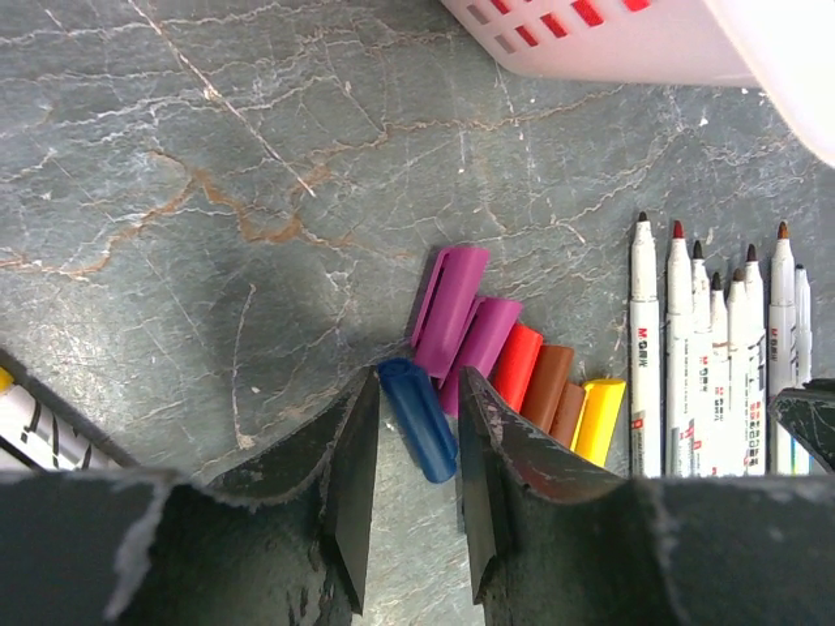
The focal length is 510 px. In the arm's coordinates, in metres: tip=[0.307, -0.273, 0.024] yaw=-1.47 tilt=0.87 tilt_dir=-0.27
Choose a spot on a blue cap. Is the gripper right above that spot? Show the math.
Blue cap: pixel (424, 431)
Spot straight below the gripper: (416, 377)
Gap right in the image ≈ 0.003 m
Gap up in the image ≈ -0.016 m
Image right, in the arm's axes = (cos(yaw), sin(yaw)) = (cos(-1.47), sin(-1.47)) = (0.101, -0.995)
Image up, in the arm's axes = (-sin(yaw), cos(yaw)) = (0.995, 0.101)
Move = gap right * image right + gap up * image up = 0.003 * (0.101, -0.995) + (-0.016) * (0.995, 0.101) = (-0.016, -0.005) m
New position = tip + move = (0.307, -0.273) + (-0.016, -0.005) = (0.291, -0.278) m
Distance to move = sqrt((-0.016)^2 + (-0.005)^2) = 0.017 m
Lined up (within 0.02 m)? 0.017 < 0.02, so yes
